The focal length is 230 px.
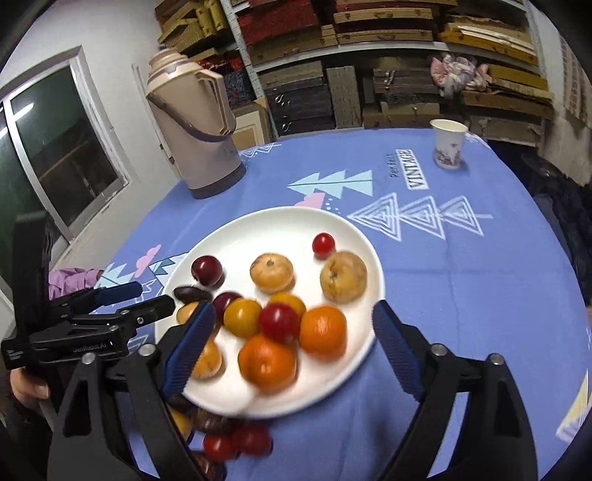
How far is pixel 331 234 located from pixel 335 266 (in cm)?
7.4

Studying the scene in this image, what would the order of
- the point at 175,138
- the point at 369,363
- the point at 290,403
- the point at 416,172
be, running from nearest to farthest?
the point at 290,403
the point at 369,363
the point at 416,172
the point at 175,138

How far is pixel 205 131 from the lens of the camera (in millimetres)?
421

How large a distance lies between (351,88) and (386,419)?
4.635 feet

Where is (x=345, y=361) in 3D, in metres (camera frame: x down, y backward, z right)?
(0.092, -0.158, 0.042)

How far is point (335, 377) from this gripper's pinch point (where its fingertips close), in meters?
0.070

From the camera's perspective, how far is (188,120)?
1.270ft

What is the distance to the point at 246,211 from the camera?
40.7 cm

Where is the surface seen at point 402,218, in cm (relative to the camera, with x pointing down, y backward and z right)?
(-3.6, -28.7, 15.2)

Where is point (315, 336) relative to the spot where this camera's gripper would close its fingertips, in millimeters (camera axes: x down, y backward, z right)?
(32, -29, 16)

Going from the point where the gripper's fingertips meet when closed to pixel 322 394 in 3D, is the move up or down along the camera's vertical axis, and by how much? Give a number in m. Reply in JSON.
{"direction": "down", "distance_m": 0.071}

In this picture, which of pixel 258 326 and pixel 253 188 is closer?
pixel 258 326

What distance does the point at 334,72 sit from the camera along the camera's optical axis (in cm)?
100.6

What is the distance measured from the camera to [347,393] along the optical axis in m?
0.157

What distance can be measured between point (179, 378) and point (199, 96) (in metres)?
0.511

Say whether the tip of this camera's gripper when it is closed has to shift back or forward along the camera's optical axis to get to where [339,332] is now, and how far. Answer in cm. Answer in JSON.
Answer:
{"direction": "forward", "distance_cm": 2.9}

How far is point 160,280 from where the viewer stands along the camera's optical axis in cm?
33.6

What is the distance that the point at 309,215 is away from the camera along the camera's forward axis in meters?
0.289

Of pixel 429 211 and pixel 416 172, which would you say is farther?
pixel 416 172

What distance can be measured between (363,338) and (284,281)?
0.099 metres

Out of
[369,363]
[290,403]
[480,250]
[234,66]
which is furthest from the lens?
[234,66]

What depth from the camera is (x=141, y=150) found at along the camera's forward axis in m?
1.173

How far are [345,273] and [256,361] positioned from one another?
10.5 centimetres

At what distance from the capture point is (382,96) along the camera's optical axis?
1.023 metres

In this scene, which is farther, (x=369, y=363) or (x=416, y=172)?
(x=416, y=172)

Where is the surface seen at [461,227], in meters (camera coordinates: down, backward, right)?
(-0.022, -0.240, 0.225)

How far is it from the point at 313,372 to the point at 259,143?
4.565 ft
